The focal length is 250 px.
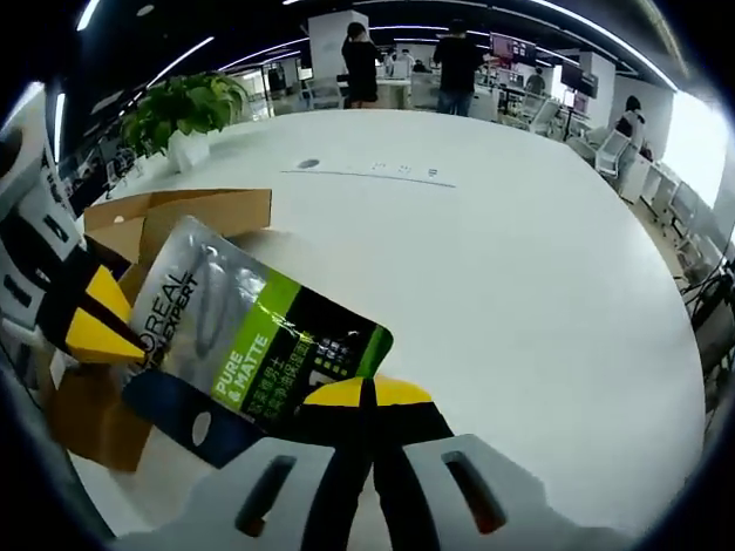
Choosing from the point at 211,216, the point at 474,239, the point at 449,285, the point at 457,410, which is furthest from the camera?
the point at 474,239

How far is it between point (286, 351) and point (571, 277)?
261 mm

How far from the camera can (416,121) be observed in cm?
60.4

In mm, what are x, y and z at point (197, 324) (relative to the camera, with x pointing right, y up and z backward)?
(-82, -24, -97)

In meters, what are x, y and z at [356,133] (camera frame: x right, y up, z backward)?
(-0.025, 0.342, -0.524)

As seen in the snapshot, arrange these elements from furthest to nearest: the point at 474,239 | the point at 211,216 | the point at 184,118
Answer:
the point at 184,118 → the point at 474,239 → the point at 211,216

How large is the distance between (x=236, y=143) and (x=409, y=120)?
0.541 m

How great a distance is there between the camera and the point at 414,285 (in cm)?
19.8

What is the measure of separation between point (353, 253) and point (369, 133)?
16.95 inches

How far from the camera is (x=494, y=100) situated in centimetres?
196.8

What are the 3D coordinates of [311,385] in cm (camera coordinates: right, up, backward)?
(-2.8, -5.4, -11.1)

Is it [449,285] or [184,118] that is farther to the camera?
[184,118]

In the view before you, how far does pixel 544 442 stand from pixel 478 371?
0.074 metres

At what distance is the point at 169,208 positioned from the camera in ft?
0.378

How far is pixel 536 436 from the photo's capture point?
0.343 ft

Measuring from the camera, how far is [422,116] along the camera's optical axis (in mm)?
660

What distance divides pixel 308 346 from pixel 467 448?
85 mm

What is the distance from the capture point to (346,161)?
39.1 centimetres

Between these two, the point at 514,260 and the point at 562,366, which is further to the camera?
the point at 514,260

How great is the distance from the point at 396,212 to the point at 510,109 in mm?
3167

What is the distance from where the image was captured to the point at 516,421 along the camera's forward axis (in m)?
0.115

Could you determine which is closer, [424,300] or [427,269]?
[424,300]

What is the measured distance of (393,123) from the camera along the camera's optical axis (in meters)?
0.579
